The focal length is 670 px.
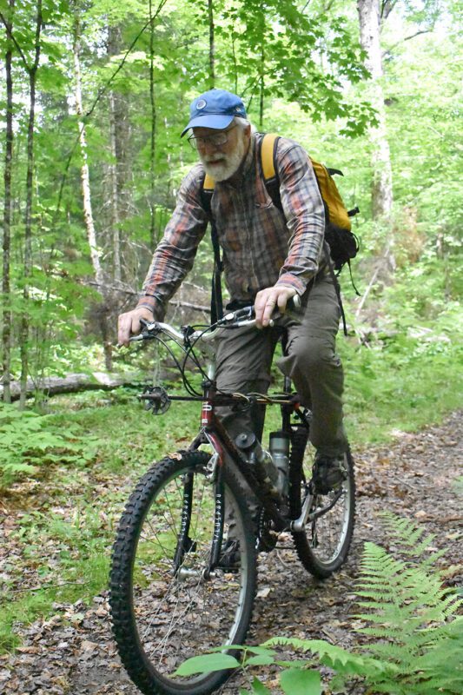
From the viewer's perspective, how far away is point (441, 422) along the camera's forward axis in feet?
31.0

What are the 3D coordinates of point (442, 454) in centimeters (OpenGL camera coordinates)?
(241, -122, -761)

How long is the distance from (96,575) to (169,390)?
697cm

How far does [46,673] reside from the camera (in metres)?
2.96

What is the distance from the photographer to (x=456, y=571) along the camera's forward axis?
3635 millimetres

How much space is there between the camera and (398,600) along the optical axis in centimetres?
208

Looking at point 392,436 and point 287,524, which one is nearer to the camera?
point 287,524

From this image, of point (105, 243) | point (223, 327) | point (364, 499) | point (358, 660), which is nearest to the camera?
point (358, 660)

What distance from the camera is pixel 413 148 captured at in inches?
689

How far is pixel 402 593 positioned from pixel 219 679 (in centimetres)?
109

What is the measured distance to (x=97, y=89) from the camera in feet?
53.8

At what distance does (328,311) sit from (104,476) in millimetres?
3495

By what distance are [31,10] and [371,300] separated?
11320 millimetres

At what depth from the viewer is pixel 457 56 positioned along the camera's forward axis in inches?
736

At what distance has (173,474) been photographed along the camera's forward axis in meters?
2.71

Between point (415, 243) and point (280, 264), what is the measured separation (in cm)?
1884

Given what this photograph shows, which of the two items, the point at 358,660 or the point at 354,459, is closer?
the point at 358,660

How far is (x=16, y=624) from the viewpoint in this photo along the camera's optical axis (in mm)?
3412

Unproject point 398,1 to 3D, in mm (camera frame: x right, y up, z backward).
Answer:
(6248, 12968, -25000)

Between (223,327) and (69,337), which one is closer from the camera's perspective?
(223,327)

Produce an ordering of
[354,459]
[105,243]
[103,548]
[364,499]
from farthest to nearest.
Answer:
[105,243], [354,459], [364,499], [103,548]

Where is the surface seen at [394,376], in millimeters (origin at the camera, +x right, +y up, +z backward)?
(2950, -526, -12055)

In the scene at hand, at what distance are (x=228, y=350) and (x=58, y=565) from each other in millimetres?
1896
